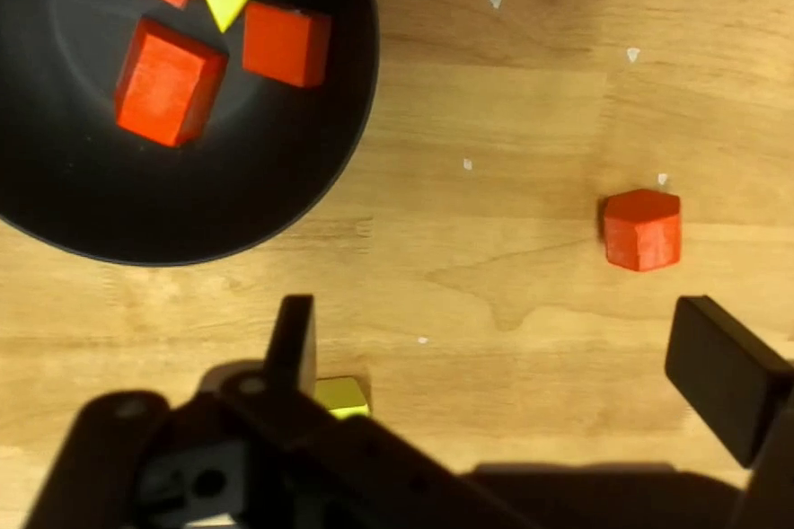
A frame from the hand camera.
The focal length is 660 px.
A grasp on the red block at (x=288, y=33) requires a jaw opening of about 0.03 meters.
